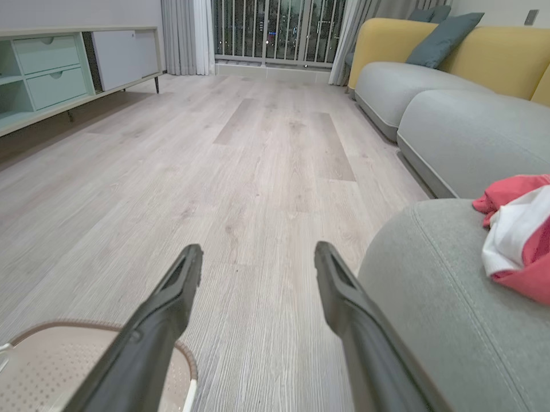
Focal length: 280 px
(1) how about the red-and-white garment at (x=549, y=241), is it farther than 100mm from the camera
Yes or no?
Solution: Yes
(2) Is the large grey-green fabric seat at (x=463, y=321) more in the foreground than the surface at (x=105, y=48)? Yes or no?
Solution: Yes
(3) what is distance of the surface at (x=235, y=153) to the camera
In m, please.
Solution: Somewhere near 1.498m.
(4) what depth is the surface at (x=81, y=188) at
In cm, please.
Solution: 107.7cm, roughly.
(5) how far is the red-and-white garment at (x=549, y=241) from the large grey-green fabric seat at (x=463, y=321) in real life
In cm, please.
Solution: Close to 10.9cm.
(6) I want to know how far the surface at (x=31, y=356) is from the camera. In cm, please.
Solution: About 41.3cm.
